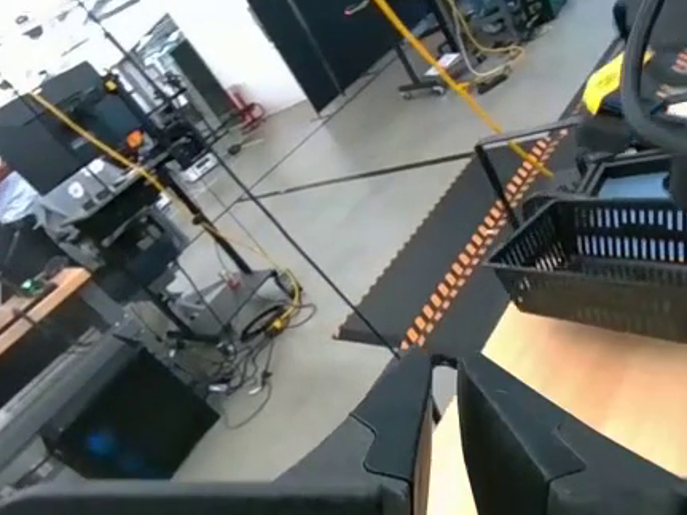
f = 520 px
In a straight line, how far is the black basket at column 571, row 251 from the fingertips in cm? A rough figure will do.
~37 centimetres
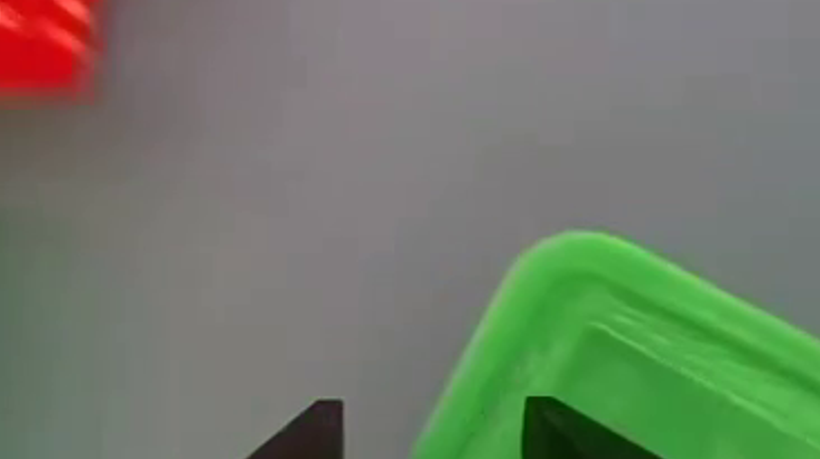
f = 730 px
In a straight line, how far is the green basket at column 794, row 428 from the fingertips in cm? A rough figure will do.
~7 centimetres
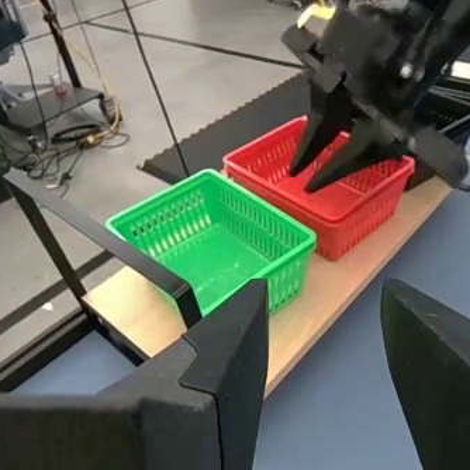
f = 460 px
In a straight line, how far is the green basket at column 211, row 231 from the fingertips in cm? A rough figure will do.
~34 centimetres
